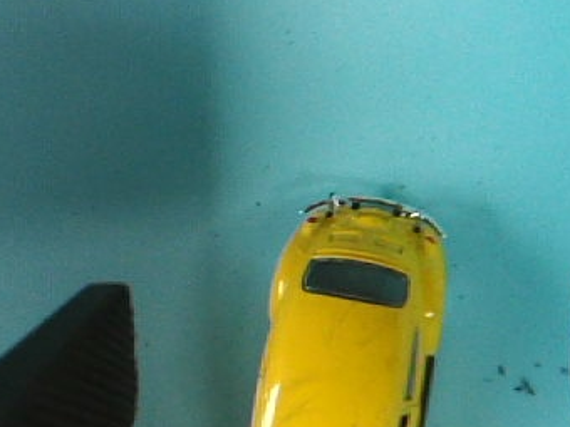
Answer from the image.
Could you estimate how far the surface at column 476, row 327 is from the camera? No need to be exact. 24 centimetres
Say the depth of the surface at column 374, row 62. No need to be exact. 25 centimetres
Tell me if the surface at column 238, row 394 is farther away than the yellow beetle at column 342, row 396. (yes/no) yes
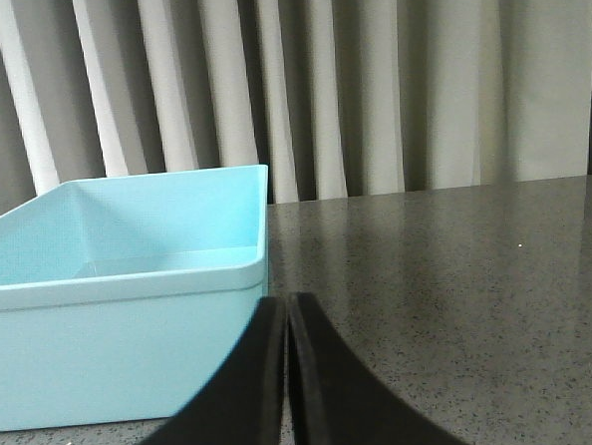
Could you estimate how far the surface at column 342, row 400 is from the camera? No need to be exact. 7 centimetres
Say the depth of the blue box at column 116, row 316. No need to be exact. 29 centimetres
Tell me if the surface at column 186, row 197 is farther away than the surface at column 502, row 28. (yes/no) no
